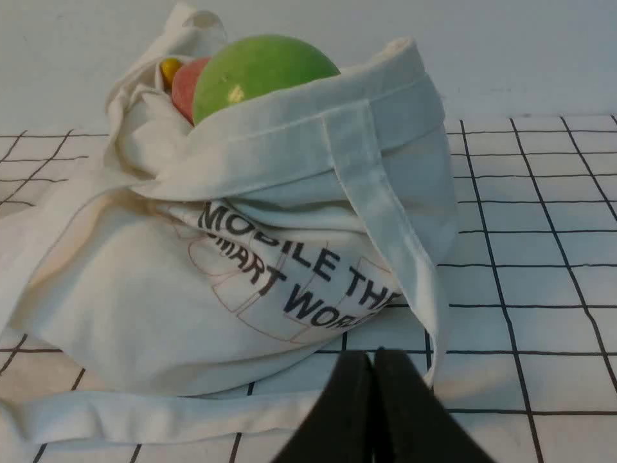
> camera to the spot at pixel (457, 312) longer than camera to the spot at pixel (295, 23)? (Y/N)
N
> What depth does the camera see the spot at pixel (442, 131) at, in centimeters?
27.5cm
> does the spot at pixel (1, 136) sit closer to the lens than the spot at pixel (506, 316) does
(Y/N)
N
> Note to self: check how much farther the spot at pixel (563, 87) is from the camera than the spot at pixel (103, 426). In centimeters, please.
22.4cm
> Work out how far the spot at pixel (103, 426) is from the spot at pixel (295, 23). In centimeters, please.
36.1cm
> From the spot at pixel (442, 131), how far is the spot at pixel (506, 316), in centimeters?
11.4cm
